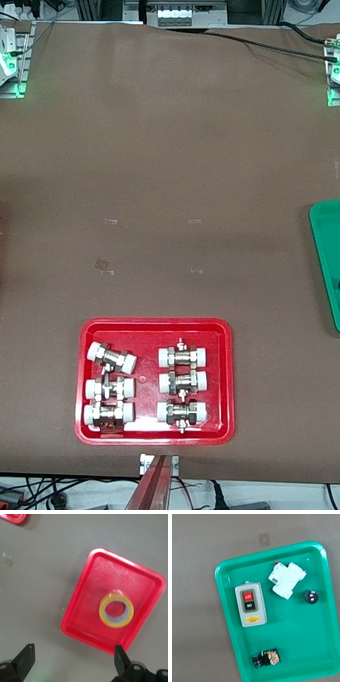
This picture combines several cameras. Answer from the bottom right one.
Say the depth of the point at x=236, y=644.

53.4 cm.

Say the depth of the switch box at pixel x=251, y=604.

48.8 cm.

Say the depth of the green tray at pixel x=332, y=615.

49.1 cm.

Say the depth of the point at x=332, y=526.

49.2 cm.

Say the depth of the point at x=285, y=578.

48.6 cm.

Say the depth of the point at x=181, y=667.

59.0 cm.

